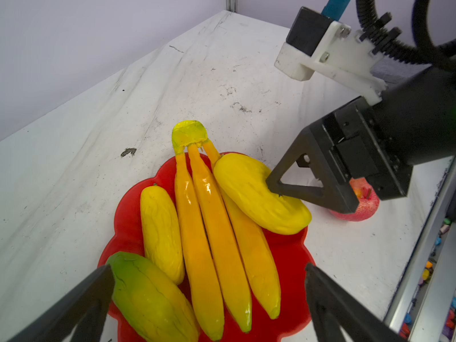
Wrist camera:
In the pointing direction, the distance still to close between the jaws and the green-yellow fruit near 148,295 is five centimetres.
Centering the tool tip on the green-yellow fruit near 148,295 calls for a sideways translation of six centimetres to the left.
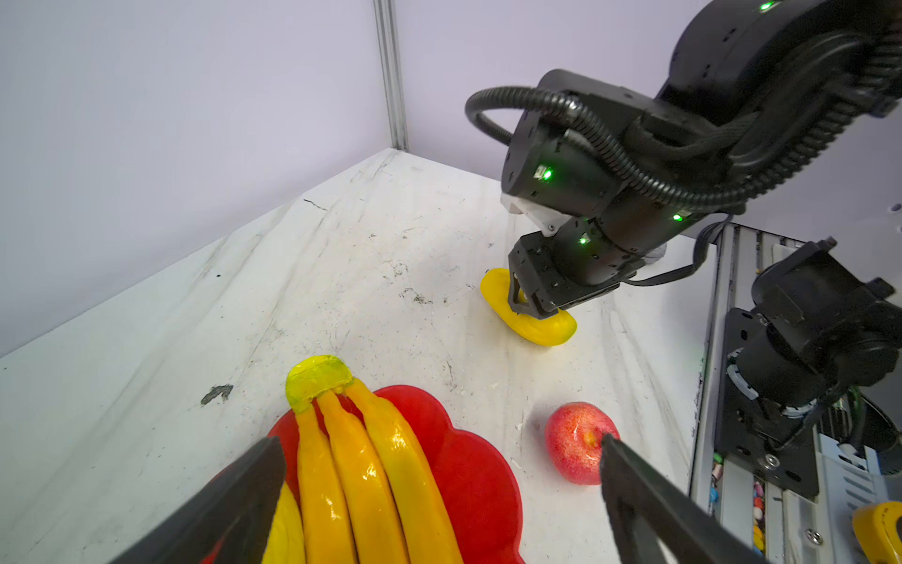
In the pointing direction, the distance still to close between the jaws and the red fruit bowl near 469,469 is ten centimetres.
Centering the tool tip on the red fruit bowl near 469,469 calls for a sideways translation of two centimetres to the right.
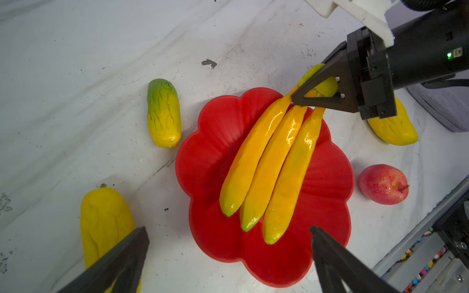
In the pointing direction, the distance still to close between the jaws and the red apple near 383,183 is fourteen centimetres.
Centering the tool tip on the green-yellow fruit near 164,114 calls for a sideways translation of nine centimetres to the left.
